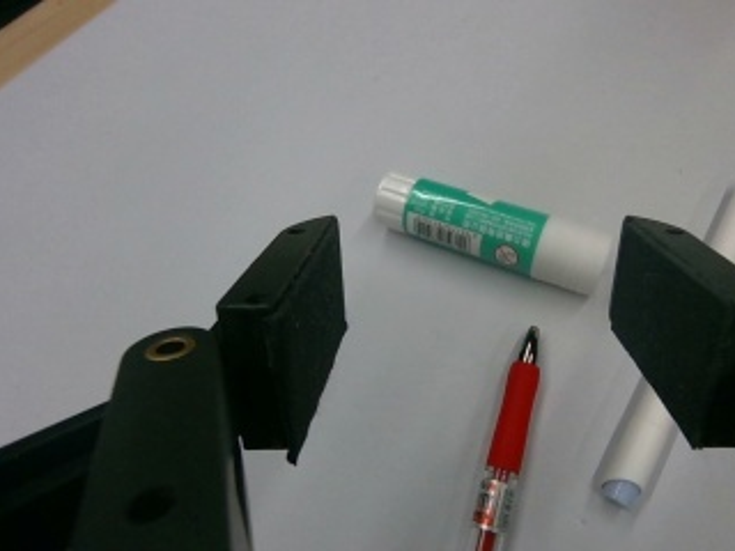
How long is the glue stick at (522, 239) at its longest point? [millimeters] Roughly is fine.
96mm.
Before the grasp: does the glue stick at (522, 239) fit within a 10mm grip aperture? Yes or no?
No.
